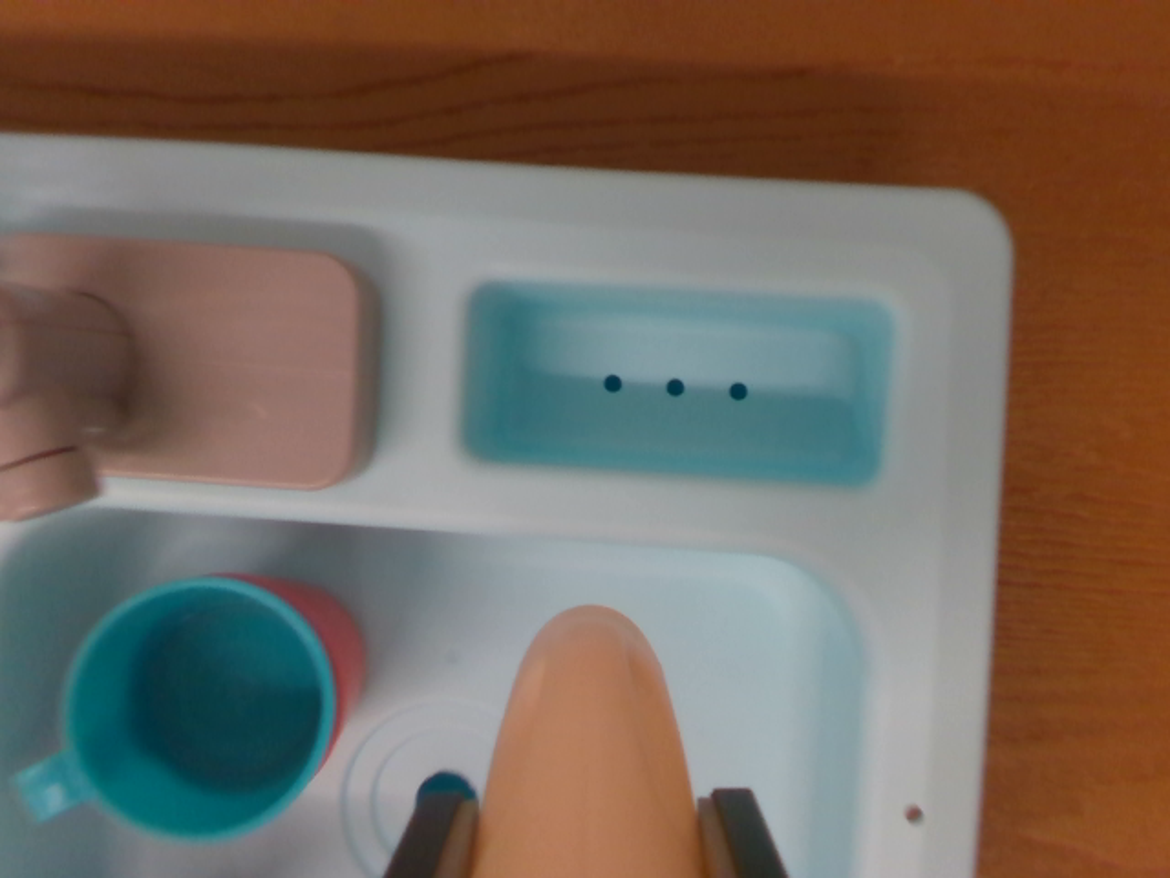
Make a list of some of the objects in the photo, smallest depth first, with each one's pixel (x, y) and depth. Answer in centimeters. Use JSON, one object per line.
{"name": "toy sink", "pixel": [759, 425], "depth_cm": 28.4}
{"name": "teal and red cup", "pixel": [200, 708], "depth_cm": 29.4}

